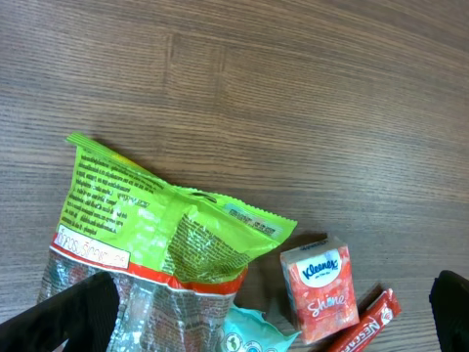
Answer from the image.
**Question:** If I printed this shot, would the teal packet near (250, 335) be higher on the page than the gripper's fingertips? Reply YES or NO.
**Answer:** NO

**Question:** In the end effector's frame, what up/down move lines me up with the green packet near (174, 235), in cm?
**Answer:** down 4.0

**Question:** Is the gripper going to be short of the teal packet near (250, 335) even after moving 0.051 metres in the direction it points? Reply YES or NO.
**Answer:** YES

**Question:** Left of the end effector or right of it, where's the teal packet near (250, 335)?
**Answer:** left

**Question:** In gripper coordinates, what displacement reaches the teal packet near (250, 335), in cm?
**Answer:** left 1.8, then down 13.3, then forward 8.5

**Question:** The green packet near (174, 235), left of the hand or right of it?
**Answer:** left

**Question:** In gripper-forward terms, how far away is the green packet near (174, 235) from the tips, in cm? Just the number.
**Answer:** 8.0

